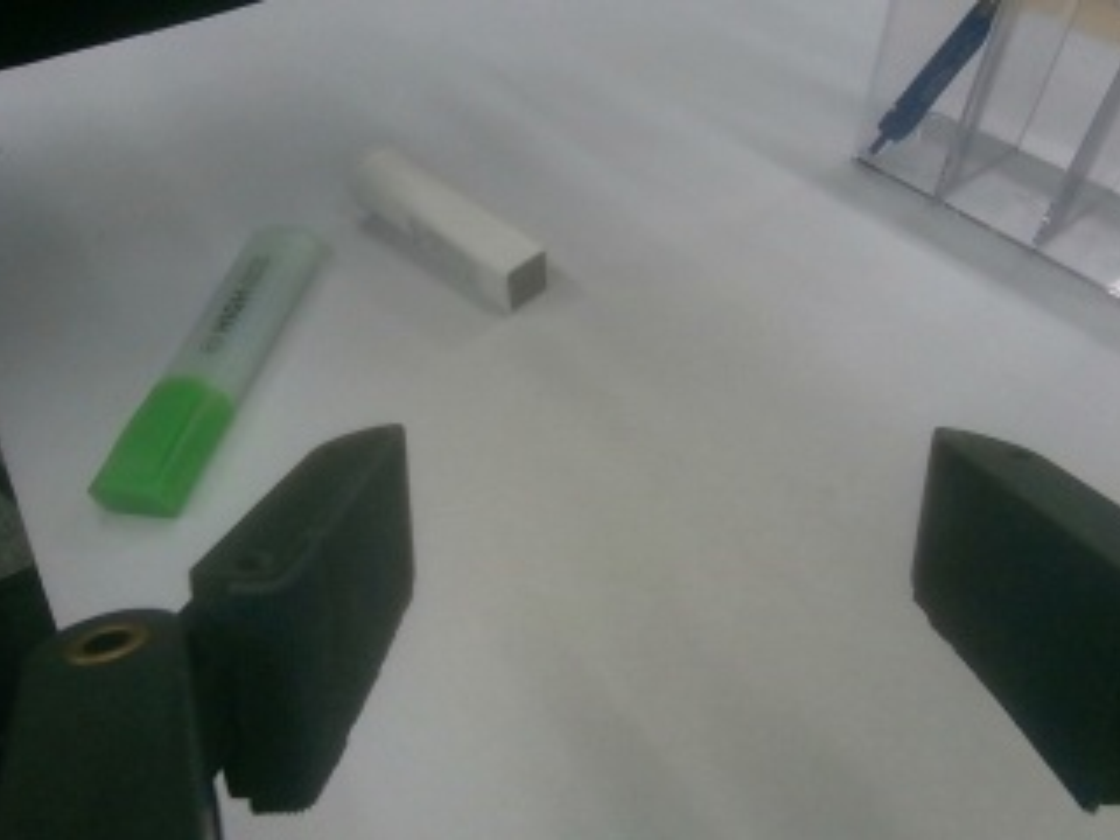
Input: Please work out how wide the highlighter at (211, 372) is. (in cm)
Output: 2.4 cm
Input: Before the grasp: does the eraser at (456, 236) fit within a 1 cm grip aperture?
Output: no
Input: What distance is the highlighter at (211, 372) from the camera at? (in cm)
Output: 23.6 cm
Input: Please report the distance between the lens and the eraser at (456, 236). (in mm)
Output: 261 mm
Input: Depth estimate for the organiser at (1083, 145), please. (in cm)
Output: 24.1 cm
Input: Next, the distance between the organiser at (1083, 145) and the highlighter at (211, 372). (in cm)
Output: 28.4 cm
